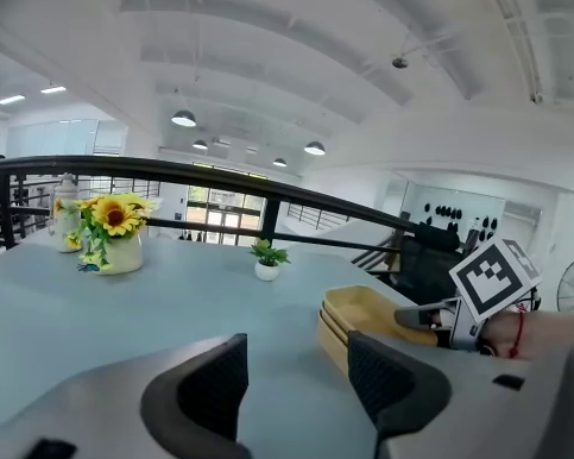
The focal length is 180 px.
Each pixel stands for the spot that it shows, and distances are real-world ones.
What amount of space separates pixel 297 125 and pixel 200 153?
347.0 cm

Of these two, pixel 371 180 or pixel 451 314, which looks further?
pixel 371 180

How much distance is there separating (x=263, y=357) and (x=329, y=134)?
5.863 meters

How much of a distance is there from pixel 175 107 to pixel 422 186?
7.168 m

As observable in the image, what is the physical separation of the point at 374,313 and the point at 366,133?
16.478ft

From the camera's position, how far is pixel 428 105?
2.618m

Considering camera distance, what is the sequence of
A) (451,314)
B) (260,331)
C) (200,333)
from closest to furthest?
(451,314) < (200,333) < (260,331)

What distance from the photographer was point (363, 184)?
14.665 ft

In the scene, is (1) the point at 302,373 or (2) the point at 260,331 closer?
(1) the point at 302,373

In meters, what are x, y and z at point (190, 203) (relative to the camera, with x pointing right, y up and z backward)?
(-3.188, 0.888, -5.669)

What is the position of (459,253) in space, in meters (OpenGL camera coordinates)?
(1.267, -0.150, -1.003)

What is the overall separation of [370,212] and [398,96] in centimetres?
376.3

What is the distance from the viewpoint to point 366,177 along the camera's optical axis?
4376mm

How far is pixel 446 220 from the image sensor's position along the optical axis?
3.709m

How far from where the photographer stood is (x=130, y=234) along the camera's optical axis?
12.09 inches

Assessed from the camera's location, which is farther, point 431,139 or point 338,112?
point 338,112

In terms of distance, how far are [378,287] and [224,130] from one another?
6296 millimetres

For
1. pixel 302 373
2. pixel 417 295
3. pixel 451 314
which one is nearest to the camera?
pixel 451 314

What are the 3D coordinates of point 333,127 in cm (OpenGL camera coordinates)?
(125.4, 286.2, -466.7)

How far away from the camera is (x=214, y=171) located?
2.169ft

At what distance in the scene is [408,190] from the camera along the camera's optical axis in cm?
446.7

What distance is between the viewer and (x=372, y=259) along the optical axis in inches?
122.45

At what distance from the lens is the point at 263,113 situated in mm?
4532
